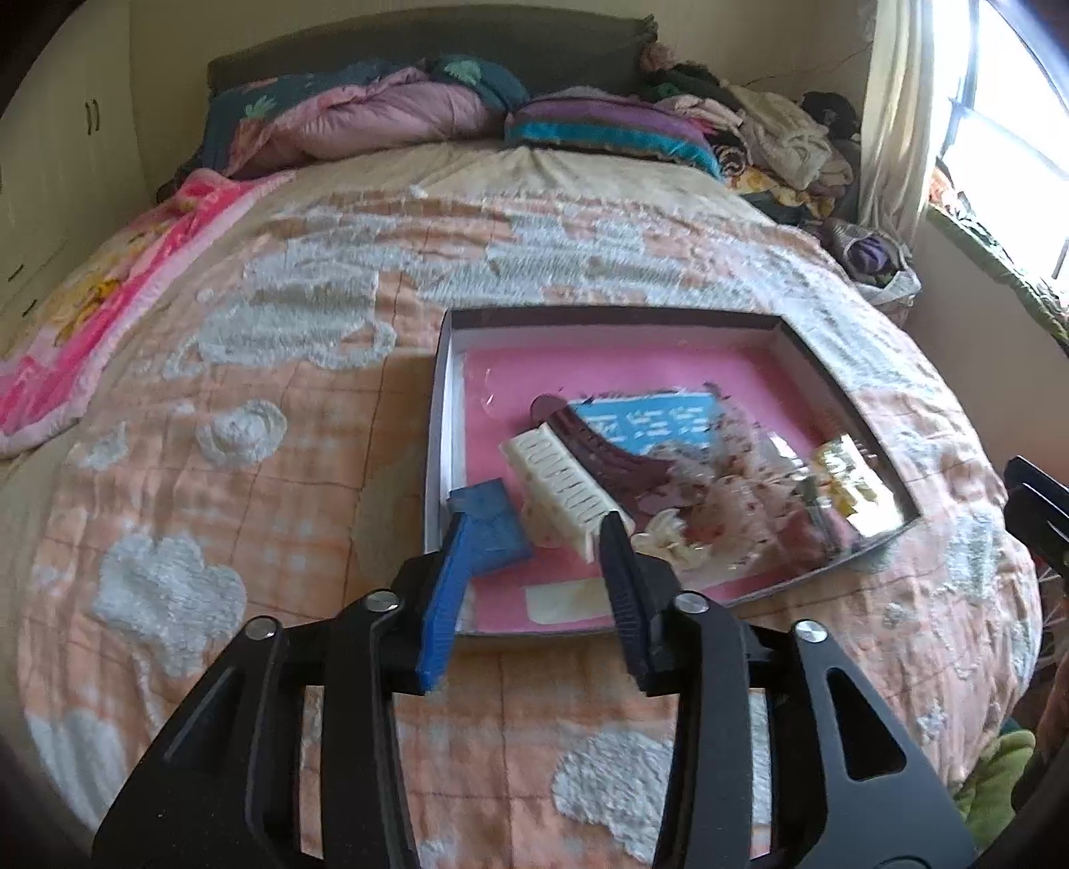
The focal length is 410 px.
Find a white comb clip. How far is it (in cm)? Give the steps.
Location: (569, 496)
Edges: (543, 510), (587, 471)
Size in pixels = sqrt((587 - 543)^2 + (510 - 471)^2) = 59 px
Physical size ≈ 2.8 cm
Distance = focal length * physical size / size in pixels = 410 * 2.8 / 59 = 19.5 cm
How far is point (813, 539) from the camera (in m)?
0.174
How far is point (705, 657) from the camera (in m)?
0.060
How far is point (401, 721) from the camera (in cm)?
14.1
